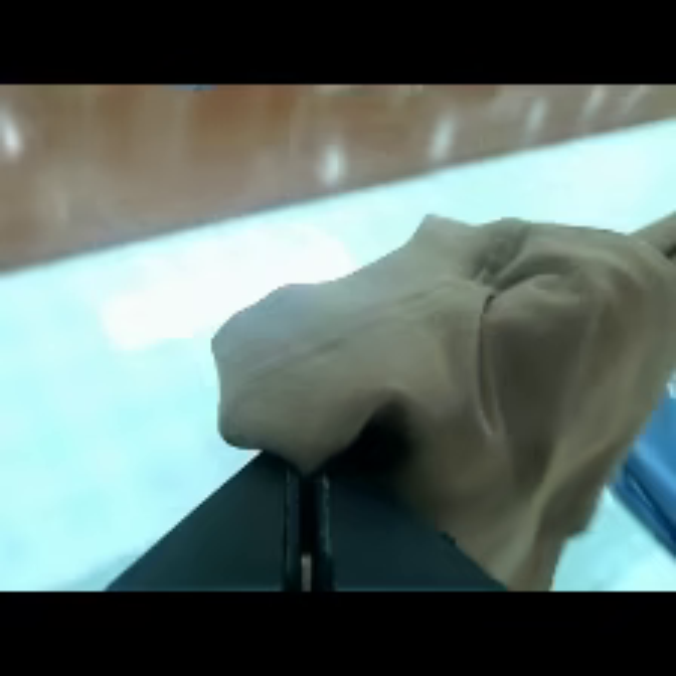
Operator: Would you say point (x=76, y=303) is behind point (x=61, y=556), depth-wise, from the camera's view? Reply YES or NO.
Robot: YES
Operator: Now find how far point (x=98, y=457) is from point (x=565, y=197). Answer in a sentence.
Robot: It comes to 839mm.
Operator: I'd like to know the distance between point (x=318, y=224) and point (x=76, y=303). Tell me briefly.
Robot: Roughly 345mm.
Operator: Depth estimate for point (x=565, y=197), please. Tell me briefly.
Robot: About 1160mm.
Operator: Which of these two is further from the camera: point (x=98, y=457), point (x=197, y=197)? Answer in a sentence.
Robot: That would be point (x=197, y=197).
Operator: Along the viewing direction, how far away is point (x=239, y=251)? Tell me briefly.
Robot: About 921mm.
